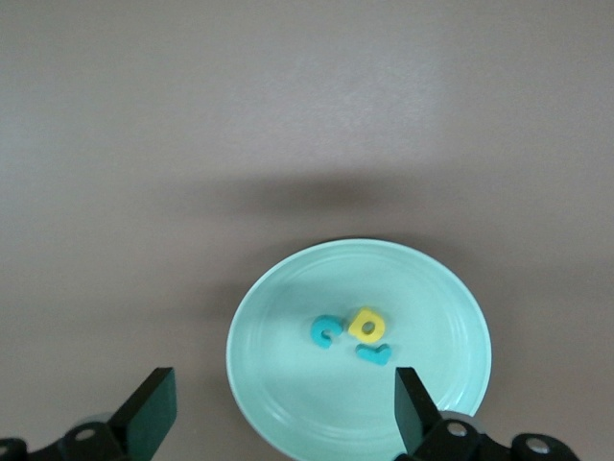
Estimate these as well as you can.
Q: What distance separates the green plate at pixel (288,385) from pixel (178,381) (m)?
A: 0.097
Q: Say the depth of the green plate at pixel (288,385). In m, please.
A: 0.307
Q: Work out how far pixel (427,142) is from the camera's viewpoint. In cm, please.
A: 26.9
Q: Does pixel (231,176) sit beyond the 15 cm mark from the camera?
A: Yes
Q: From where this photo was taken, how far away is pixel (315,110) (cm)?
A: 26.7
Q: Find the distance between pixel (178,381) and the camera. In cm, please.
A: 32.1
